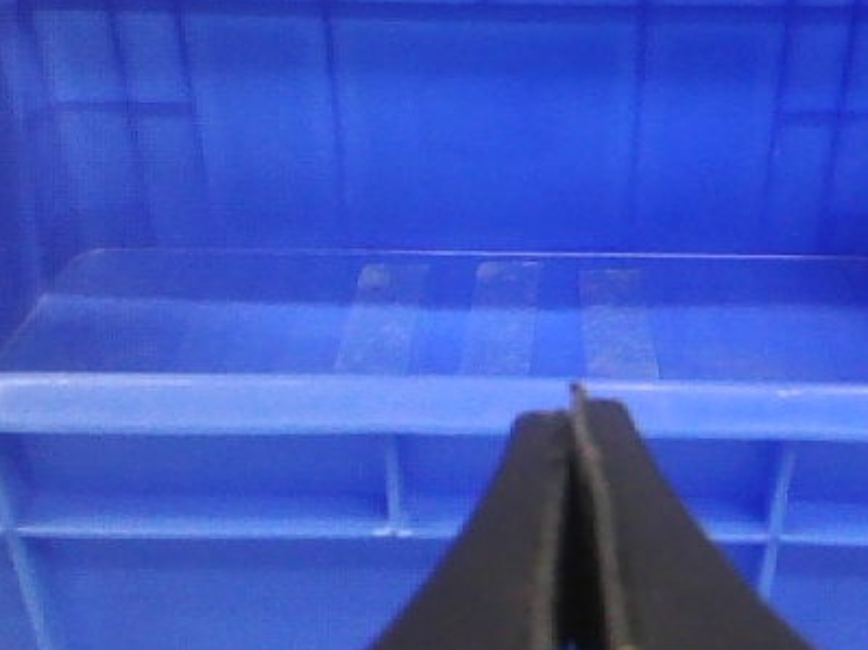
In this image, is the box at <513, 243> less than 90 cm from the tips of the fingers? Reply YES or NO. YES
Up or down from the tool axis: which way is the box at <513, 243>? down
